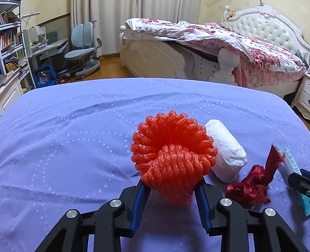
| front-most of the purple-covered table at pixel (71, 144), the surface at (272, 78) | the purple-covered table at pixel (71, 144) |
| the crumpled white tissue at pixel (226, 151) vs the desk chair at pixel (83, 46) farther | the desk chair |
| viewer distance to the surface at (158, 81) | 0.311 m |
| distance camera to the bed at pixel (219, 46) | 0.499 m |
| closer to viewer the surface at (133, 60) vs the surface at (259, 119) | the surface at (259, 119) |
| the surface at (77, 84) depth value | 0.326 m |
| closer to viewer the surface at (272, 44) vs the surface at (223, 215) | the surface at (223, 215) |
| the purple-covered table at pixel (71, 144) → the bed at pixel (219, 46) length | 0.591 m |
